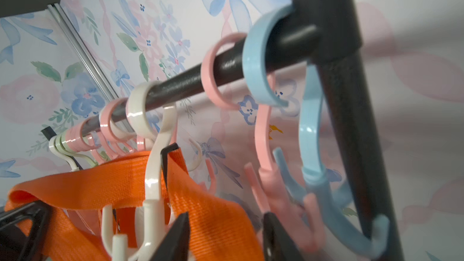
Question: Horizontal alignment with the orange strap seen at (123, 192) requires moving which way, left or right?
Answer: left

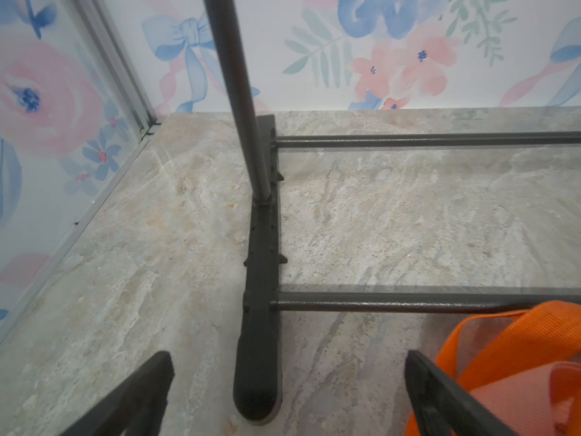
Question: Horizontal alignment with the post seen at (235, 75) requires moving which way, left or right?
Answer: left

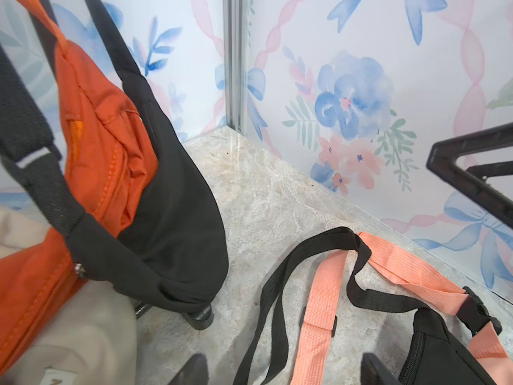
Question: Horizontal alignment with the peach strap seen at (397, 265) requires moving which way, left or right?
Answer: right

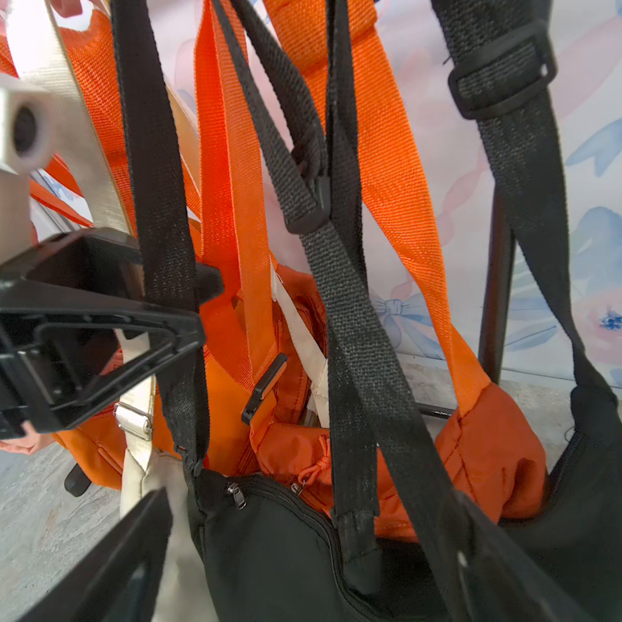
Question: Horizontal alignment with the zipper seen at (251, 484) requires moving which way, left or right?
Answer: left

